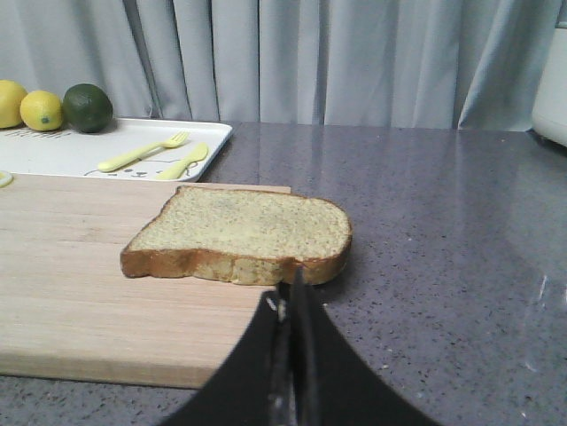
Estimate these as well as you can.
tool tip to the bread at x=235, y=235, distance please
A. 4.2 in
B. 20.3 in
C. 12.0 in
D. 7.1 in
D.
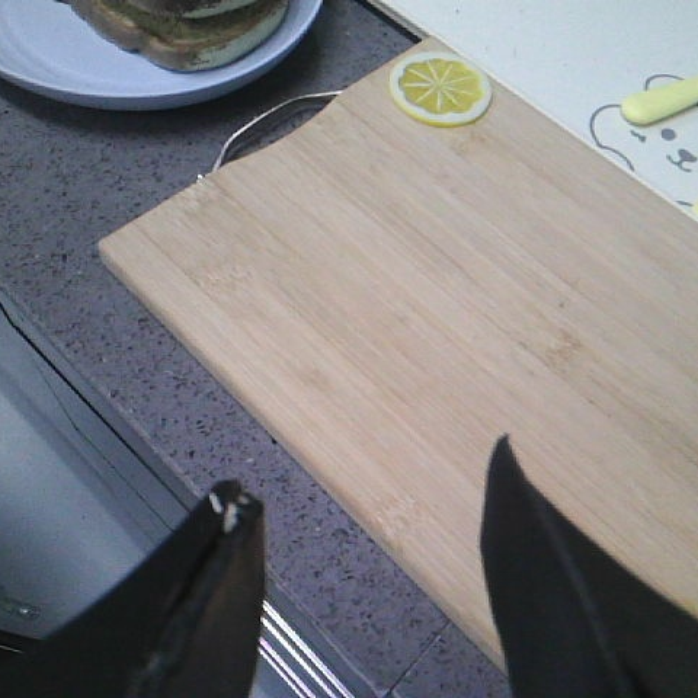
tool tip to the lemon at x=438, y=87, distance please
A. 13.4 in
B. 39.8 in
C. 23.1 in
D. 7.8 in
A.
